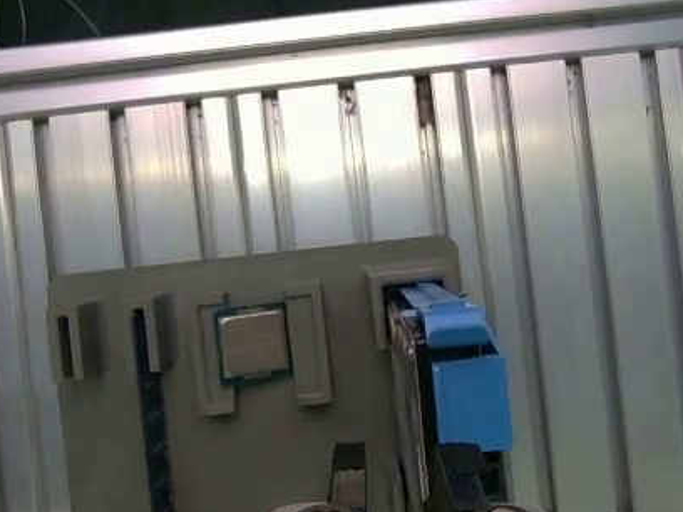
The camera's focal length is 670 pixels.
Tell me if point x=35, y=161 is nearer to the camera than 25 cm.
no
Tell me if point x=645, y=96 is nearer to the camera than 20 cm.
no
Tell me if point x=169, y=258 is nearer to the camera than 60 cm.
yes
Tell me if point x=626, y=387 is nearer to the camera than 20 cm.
no
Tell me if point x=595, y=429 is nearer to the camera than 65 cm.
yes
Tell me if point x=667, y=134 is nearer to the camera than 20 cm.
no
